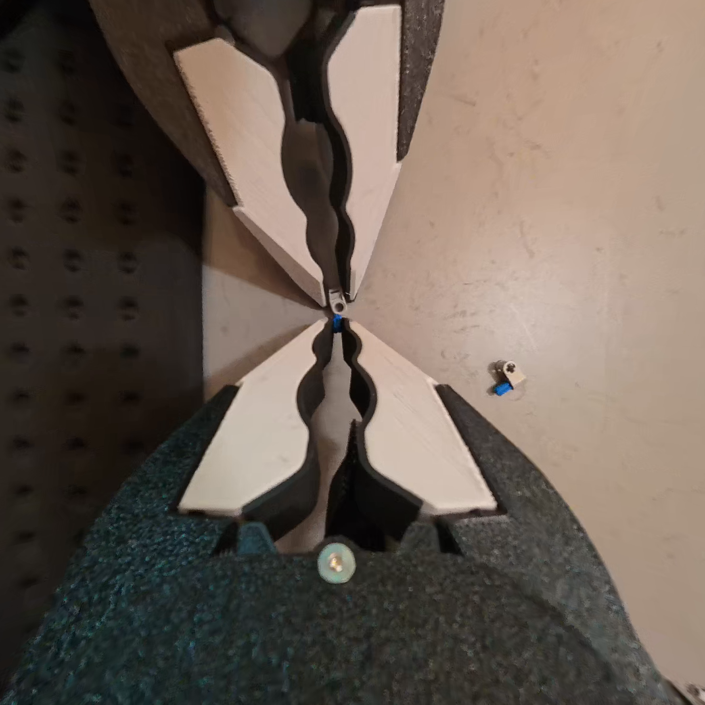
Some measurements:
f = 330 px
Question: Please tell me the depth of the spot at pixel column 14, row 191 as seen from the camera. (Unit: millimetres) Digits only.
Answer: 139

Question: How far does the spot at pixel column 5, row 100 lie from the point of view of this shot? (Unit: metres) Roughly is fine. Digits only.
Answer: 0.14

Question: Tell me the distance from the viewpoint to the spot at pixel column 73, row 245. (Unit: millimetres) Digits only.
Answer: 141

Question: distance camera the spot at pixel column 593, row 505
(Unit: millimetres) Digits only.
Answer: 179

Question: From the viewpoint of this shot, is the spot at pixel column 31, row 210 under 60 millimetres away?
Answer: no

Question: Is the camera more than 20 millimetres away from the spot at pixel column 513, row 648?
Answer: yes

